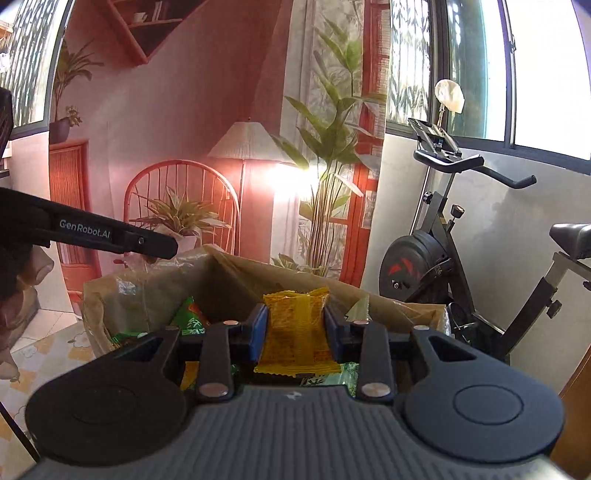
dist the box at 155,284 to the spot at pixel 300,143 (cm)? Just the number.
73.0
